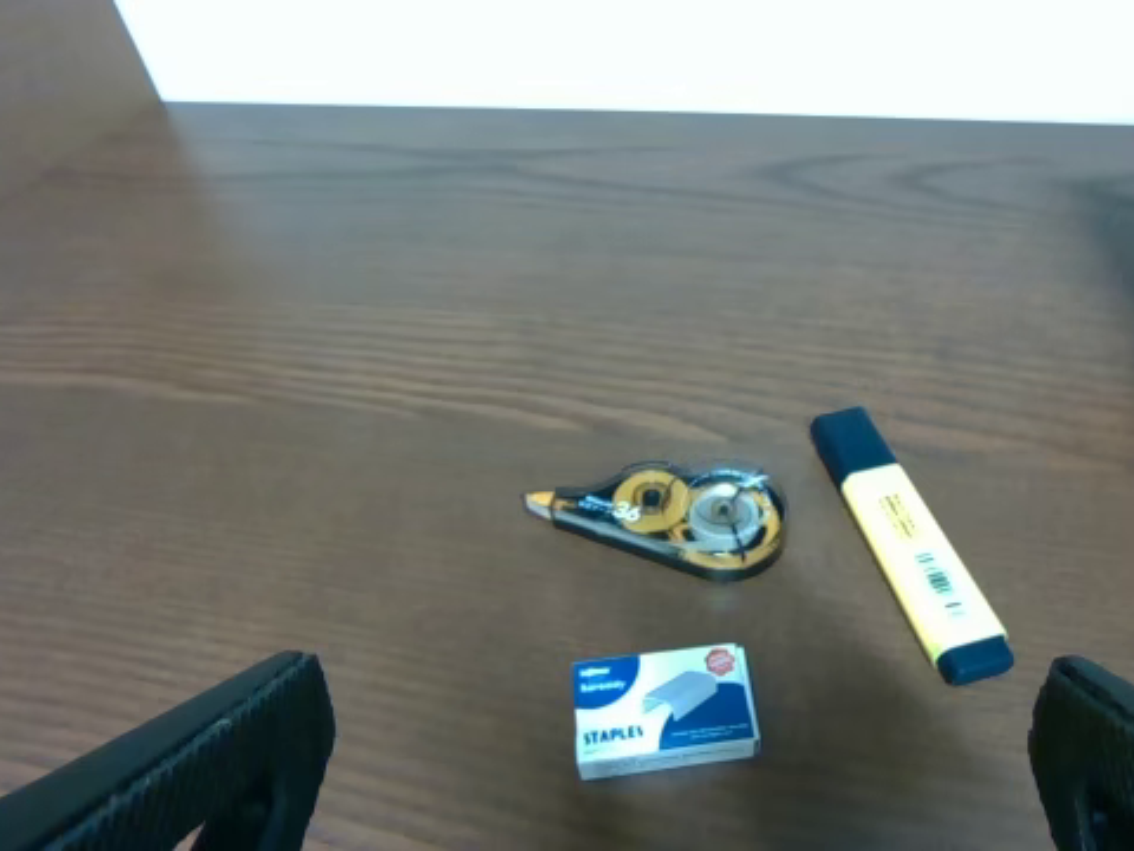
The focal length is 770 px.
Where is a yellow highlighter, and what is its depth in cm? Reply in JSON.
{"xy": [960, 629], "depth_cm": 23.9}
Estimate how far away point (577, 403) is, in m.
0.344
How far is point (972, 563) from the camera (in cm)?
27.5
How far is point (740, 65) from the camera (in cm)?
55.3
